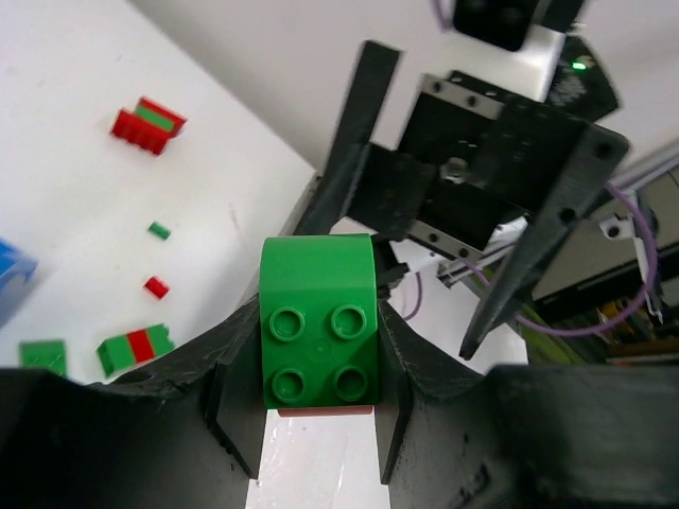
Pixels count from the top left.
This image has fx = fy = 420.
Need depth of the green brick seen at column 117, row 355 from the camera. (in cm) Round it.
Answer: Approximately 38 cm.
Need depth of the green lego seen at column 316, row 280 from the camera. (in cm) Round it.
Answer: Approximately 11 cm.
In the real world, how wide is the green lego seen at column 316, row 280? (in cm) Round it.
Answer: I'd put it at 3 cm.
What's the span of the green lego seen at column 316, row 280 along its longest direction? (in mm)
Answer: 48 mm.
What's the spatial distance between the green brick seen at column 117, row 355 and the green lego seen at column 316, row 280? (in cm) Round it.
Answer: Somewhere around 35 cm.
